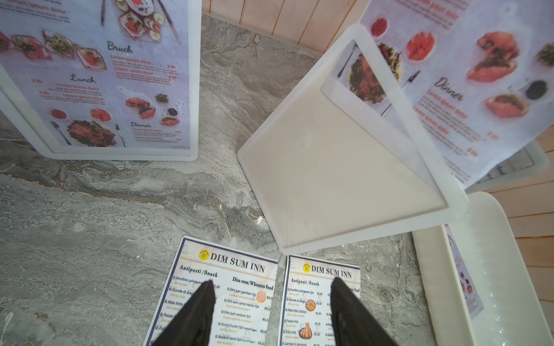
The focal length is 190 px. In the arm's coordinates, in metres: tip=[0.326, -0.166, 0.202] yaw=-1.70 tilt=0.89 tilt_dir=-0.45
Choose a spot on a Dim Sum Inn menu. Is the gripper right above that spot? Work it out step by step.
Dim Sum Inn menu: at (241, 273)
Going straight down, the gripper lands at: (221, 267)
Gap right in the picture: about 0.027 m
Gap up in the picture: about -0.008 m
Picture right, in the arm's axes = (cos(yaw), sin(yaw)) = (cos(-1.70), sin(-1.70)) = (-0.129, -0.992)
Picture up, in the arm's axes = (-sin(yaw), cos(yaw)) = (0.992, -0.129)
Move = gap right * picture right + gap up * picture up = 0.027 * (-0.129, -0.992) + (-0.008) * (0.992, -0.129) = (-0.011, -0.026) m
New position = tip + move = (0.326, -0.166) + (-0.011, -0.026) = (0.315, -0.192) m
Distance to move = sqrt((-0.011)^2 + (-0.026)^2) = 0.028 m
Lined up (within 0.02 m)? 0.028 >= 0.02, so no
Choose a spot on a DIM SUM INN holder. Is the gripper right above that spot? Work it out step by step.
DIM SUM INN holder: at (337, 192)
Going straight down, the gripper lands at: (221, 267)
Gap right in the picture: about 0.096 m
Gap up in the picture: about 0.070 m
Picture right, in the arm's axes = (cos(yaw), sin(yaw)) = (cos(-1.70), sin(-1.70)) = (-0.129, -0.992)
Picture up, in the arm's axes = (-sin(yaw), cos(yaw)) = (0.992, -0.129)
Move = gap right * picture right + gap up * picture up = 0.096 * (-0.129, -0.992) + 0.070 * (0.992, -0.129) = (0.057, -0.104) m
New position = tip + move = (0.326, -0.166) + (0.057, -0.104) = (0.383, -0.270) m
Distance to move = sqrt(0.057^2 + (-0.104)^2) = 0.119 m
Lined up (within 0.02 m)? 0.119 >= 0.02, so no
